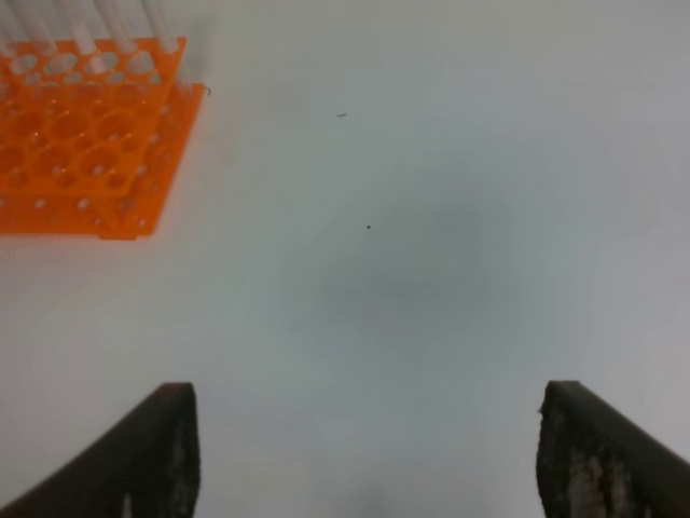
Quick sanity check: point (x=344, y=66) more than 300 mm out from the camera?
Yes
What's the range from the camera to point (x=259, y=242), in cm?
About 47.0 cm
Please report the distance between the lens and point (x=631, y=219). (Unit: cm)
About 44.2 cm
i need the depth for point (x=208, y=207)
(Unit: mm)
About 496 mm
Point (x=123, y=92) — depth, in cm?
About 49.6 cm
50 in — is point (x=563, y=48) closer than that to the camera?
Yes
